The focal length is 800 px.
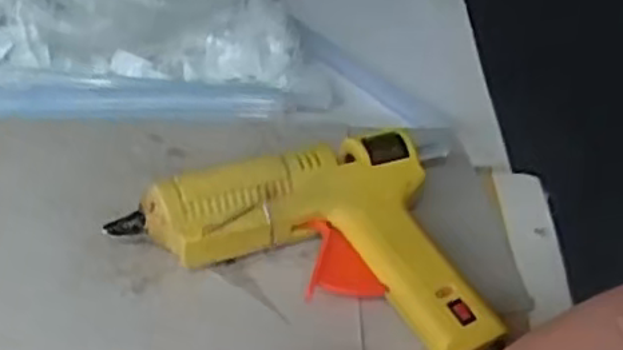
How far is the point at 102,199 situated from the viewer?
48.4cm

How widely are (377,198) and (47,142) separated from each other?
209 millimetres

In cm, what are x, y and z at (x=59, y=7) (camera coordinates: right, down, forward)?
(-18.9, -12.5, 61.7)

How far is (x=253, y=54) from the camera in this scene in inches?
25.96

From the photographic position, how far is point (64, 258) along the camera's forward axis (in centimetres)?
44.9

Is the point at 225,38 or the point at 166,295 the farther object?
the point at 225,38

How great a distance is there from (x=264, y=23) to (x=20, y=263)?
317 millimetres

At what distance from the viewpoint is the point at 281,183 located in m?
0.447

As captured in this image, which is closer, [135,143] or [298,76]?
[135,143]

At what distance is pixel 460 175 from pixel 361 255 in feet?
0.407

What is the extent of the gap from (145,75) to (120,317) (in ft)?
0.866

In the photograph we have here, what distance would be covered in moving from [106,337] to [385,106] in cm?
37.5

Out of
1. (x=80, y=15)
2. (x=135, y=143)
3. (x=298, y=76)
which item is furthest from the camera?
(x=298, y=76)

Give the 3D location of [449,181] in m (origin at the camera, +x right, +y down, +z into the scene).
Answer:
(0.091, 0.004, 0.529)

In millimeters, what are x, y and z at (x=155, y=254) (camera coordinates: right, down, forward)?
(-87, 45, 449)

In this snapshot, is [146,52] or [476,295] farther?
[146,52]

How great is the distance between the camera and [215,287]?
438 mm

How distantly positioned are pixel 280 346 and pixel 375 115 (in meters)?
0.329

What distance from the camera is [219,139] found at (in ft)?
1.915

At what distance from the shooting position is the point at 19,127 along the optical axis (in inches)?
20.16

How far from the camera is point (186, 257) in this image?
430mm

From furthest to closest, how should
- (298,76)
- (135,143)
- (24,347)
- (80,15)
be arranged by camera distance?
(298,76), (80,15), (135,143), (24,347)

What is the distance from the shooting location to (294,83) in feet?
2.224
